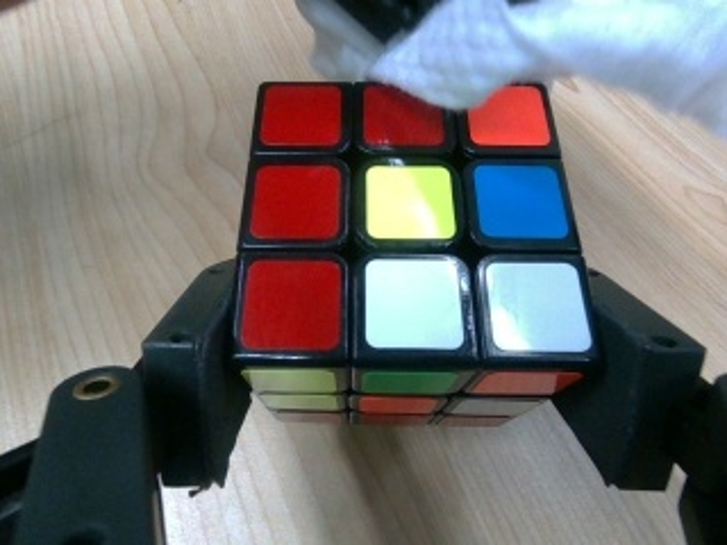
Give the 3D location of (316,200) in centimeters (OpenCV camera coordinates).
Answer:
(-0.8, -1.2, 8.2)

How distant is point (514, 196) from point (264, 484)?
0.349 feet

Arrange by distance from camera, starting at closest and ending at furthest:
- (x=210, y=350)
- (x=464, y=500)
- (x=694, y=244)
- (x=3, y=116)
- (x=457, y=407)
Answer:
(x=210, y=350)
(x=457, y=407)
(x=464, y=500)
(x=694, y=244)
(x=3, y=116)

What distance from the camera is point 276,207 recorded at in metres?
0.081

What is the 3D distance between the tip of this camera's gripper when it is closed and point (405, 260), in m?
0.036

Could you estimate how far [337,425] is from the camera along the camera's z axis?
0.483 feet

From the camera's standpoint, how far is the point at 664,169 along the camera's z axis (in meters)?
0.198

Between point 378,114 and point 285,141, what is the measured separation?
1.7cm

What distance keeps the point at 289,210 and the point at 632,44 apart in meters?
0.063

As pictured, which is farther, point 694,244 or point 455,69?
point 694,244

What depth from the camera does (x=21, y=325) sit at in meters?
0.165

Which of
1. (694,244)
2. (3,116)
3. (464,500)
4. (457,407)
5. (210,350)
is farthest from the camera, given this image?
(3,116)

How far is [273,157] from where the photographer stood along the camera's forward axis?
0.085m

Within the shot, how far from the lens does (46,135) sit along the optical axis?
21.3 cm

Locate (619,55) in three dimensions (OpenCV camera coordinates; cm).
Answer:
(4.3, -3.7, 8.5)

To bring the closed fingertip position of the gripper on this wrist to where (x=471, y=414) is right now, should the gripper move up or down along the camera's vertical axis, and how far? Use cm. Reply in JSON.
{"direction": "down", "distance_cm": 2.2}

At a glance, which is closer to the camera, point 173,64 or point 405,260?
point 405,260

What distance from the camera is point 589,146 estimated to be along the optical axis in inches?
8.06

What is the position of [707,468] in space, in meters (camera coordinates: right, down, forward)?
(0.044, 0.025, 0.065)

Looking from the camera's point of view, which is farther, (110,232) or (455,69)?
(110,232)

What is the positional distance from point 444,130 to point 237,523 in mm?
115

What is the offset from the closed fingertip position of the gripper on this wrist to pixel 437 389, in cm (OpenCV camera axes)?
(0.7, 1.3, -3.1)

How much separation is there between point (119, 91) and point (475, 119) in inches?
7.97

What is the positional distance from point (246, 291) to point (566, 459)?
0.369ft

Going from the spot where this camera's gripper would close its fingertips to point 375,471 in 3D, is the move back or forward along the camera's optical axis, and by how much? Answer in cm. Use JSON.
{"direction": "forward", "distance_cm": 2.8}

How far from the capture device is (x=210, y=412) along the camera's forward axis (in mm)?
69

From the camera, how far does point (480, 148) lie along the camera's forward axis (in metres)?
0.086
